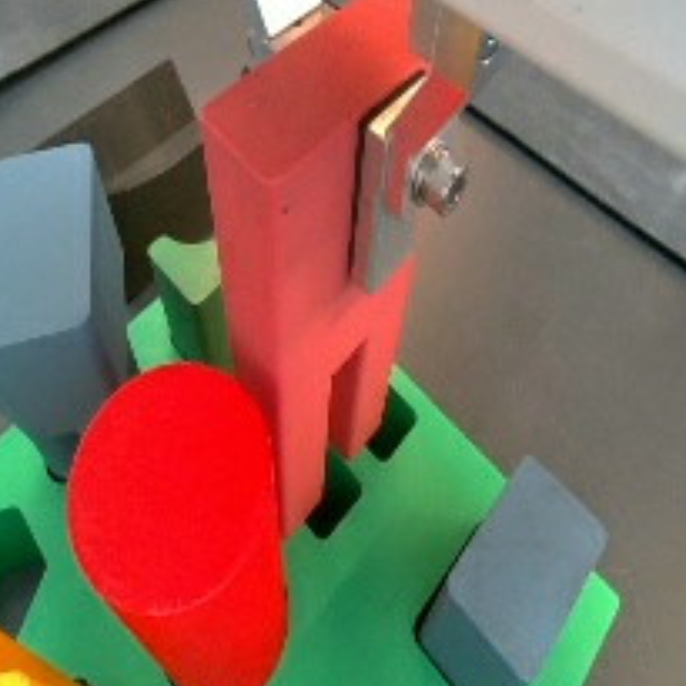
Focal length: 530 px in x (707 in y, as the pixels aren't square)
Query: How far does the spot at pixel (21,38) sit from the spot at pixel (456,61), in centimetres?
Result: 46.6
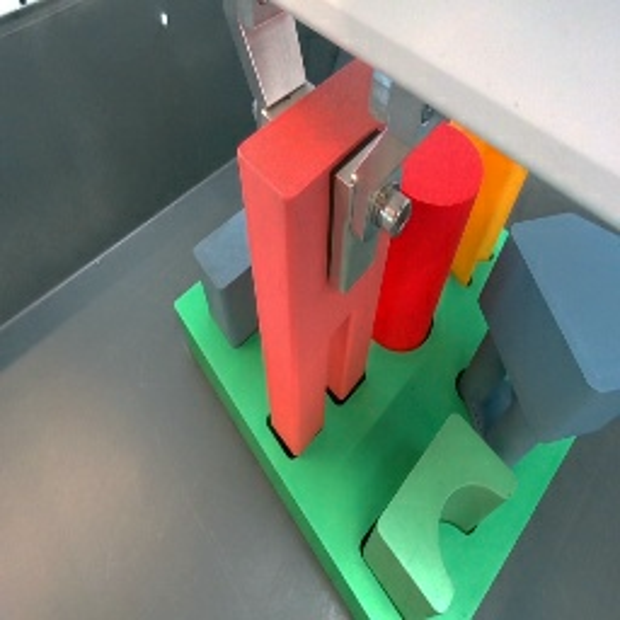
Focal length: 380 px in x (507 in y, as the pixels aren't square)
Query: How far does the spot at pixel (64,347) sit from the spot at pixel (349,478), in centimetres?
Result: 25.2
